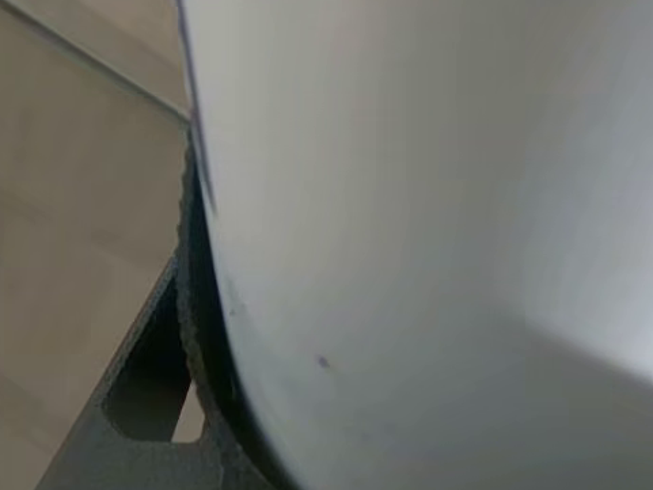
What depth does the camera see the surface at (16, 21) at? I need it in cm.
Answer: Looks like 55.6 centimeters.
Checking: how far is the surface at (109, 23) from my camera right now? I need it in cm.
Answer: I'd say 54.3 centimeters.
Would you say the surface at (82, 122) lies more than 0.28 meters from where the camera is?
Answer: Yes
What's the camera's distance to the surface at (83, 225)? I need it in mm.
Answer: Approximately 640 millimeters.
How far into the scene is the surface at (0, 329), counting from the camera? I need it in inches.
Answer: Approximately 28.5 inches.
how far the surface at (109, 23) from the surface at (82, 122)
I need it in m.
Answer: Around 0.077 meters.
